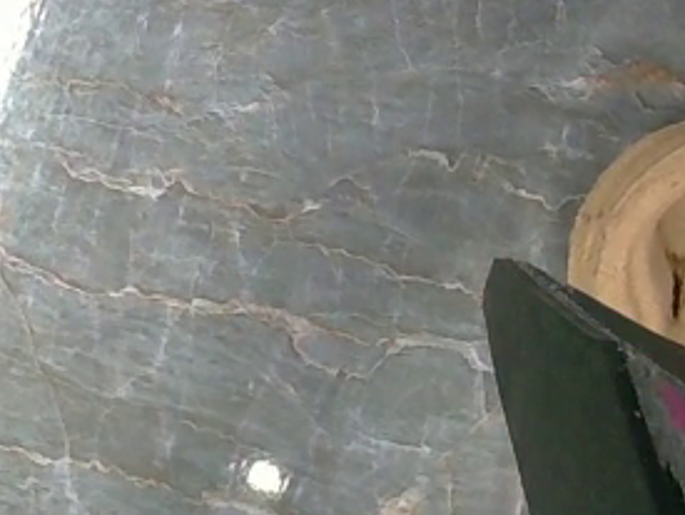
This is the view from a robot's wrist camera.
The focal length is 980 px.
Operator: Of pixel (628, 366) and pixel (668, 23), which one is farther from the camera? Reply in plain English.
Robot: Pixel (668, 23) is farther.
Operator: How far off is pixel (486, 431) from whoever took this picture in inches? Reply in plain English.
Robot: 13.5 inches.
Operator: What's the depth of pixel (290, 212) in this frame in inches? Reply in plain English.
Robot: Estimated at 12.8 inches.
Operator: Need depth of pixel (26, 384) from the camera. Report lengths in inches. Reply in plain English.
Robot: It's roughly 13.6 inches from the lens.
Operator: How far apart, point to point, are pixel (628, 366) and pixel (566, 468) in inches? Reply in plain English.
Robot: They're about 0.9 inches apart.
